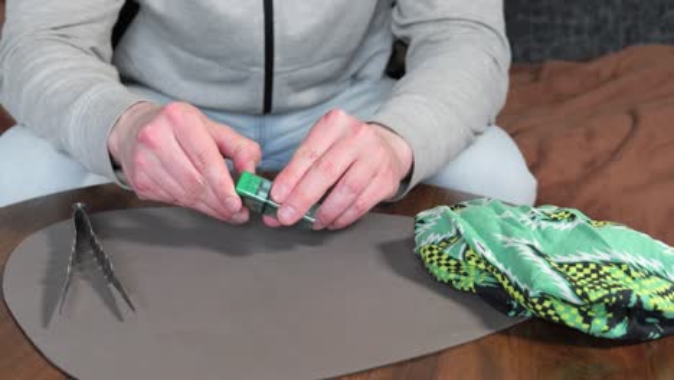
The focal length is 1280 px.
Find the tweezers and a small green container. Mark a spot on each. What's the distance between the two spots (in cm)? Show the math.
Tweezers: pixel (90, 254), depth: about 120.3 cm
Small green container: pixel (264, 199), depth: about 117.5 cm
Difference in the image plane: about 17.4 cm
Depth difference = 120.3 - 117.5 = 2.8 cm
Straight-line distance = sqrt(difference in the image plane^2 + depth difference^2) = sqrt(17.4^2 + 2.8^2) = 17.6 cm
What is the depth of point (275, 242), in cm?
123.0
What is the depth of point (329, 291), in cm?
113.4
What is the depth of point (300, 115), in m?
1.610
